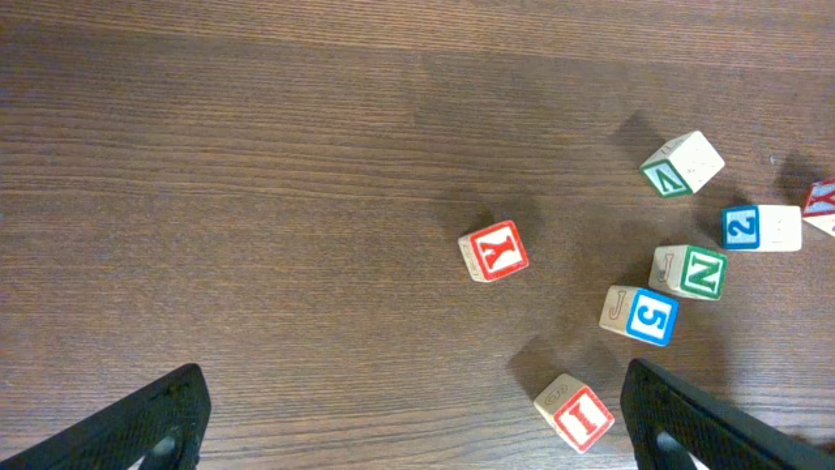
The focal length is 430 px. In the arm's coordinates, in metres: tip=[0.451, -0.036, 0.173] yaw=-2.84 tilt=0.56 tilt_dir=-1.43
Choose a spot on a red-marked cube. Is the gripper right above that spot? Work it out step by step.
Red-marked cube: pixel (491, 247)
Where the gripper would land: (388, 316)
Offset right in the picture ≈ 0.059 m
Offset up in the picture ≈ 0.044 m
Picture right, in the arm's axes = (cos(yaw), sin(yaw)) = (cos(-2.84), sin(-2.84)) = (-0.955, -0.297)
Picture up, in the arm's axes = (-sin(yaw), cos(yaw)) = (0.297, -0.955)
Move = offset right × picture right + offset up × picture up = 0.059 × (-0.955, -0.297) + 0.044 × (0.297, -0.955) = (-0.043, -0.060) m
Target = tip + move = (0.451, -0.036) + (-0.043, -0.060) = (0.408, -0.096) m
Length of the move = √((-0.043)² + (-0.060)²) = 0.074 m
Lined up (within 0.02 m)? 0.074 ≥ 0.02, so no
